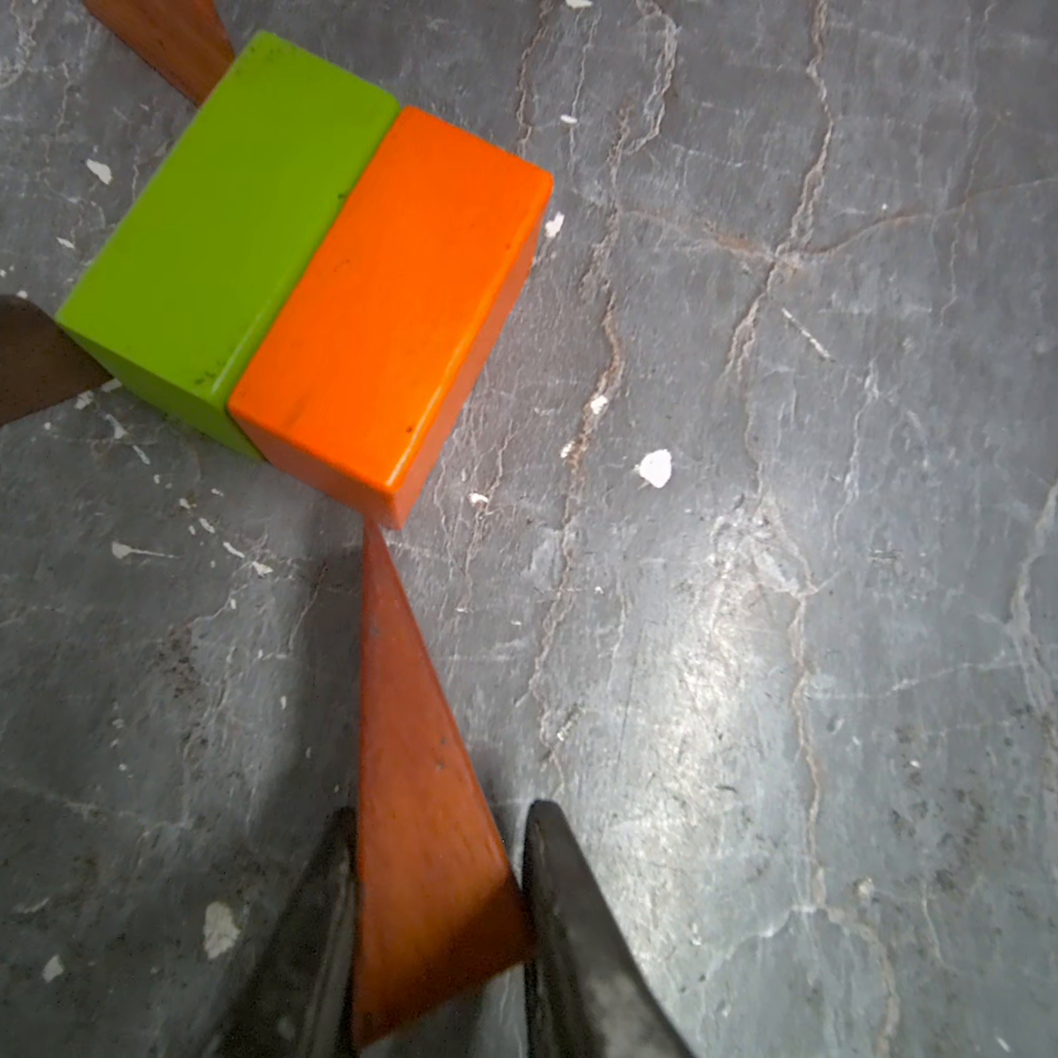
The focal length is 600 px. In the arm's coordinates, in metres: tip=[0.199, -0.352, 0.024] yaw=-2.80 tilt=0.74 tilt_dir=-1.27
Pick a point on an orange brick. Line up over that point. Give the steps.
Orange brick: at (361, 372)
Where the gripper would land: (447, 846)
Error right in the image ≈ -0.014 m
Error up in the image ≈ 0.068 m
Image right, in the arm's axes = (cos(yaw), sin(yaw)) = (cos(-2.80), sin(-2.80)) = (-0.942, -0.335)
Image up, in the arm's axes = (-sin(yaw), cos(yaw)) = (0.335, -0.942)
Move = error right × image right + error up × image up = -0.014 × (-0.942, -0.335) + 0.068 × (0.335, -0.942) = (0.036, -0.059) m
Goal = tip + move = (0.199, -0.352) + (0.036, -0.059) = (0.235, -0.411) m
Distance to move = √(0.036² + (-0.059)²) = 0.069 m
Lined up before moving (within 0.02 m)? 0.069 ≥ 0.02, so no
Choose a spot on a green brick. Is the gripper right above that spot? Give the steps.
Green brick: at (189, 279)
Where the gripper would land: (447, 846)
Error right in the image ≈ -0.041 m
Error up in the image ≈ 0.081 m
Image right, in the arm's axes = (cos(yaw), sin(yaw)) = (cos(-2.80), sin(-2.80)) = (-0.942, -0.335)
Image up, in the arm's axes = (-sin(yaw), cos(yaw)) = (0.335, -0.942)
Move = error right × image right + error up × image up = -0.041 × (-0.942, -0.335) + 0.081 × (0.335, -0.942) = (0.066, -0.063) m
Goal = tip + move = (0.199, -0.352) + (0.066, -0.063) = (0.265, -0.415) m
Distance to move = √(0.066² + (-0.063)²) = 0.091 m
Lined up (within 0.02 m)? 0.091 ≥ 0.02, so no
